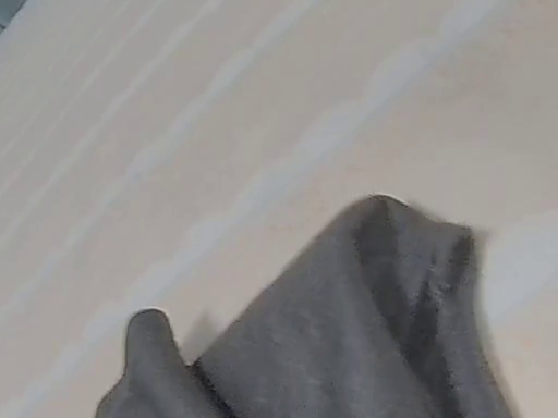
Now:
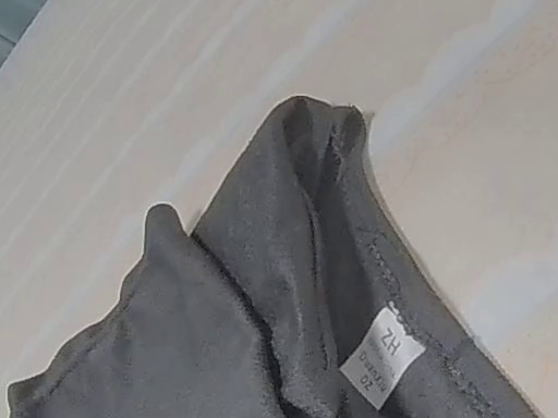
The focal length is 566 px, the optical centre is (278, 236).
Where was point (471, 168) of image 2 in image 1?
out of view
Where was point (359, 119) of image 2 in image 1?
[468, 247]
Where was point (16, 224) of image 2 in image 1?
out of view
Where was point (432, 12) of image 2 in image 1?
out of view
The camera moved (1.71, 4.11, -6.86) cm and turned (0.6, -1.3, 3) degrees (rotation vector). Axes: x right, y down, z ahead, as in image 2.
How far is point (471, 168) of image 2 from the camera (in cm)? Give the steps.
In image 1: out of view, so can't triangulate
Estimated depth ≈ 14.7 cm
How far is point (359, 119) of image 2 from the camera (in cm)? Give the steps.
In image 1: (468, 247)
Lens distortion: small
Corrected for the turn = (468, 247) rotated by (-0.6, 1.3, -3) degrees = (483, 243)
Parallax in x = 483 - 359 = 124 px
Pixels from centre = 483 - 278 = 205 px
Depth = (focal length × move right - pixels from centre × move ahead) / parallax = (566 × 1.71 - 205 × (-6.86)) / 124 = (967.86 - (-1406.3)) / 124 = 2374.16 / 124 = 19.1 cm
